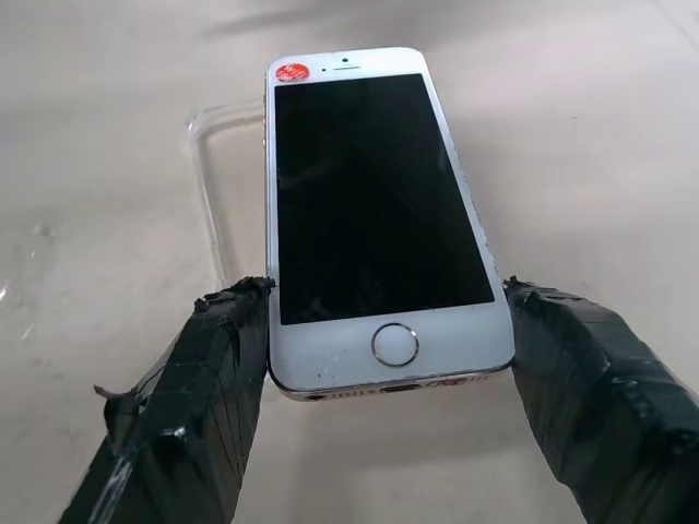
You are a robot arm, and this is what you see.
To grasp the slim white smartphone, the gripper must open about 5.4 centimetres.
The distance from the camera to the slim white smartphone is 9.9 centimetres.
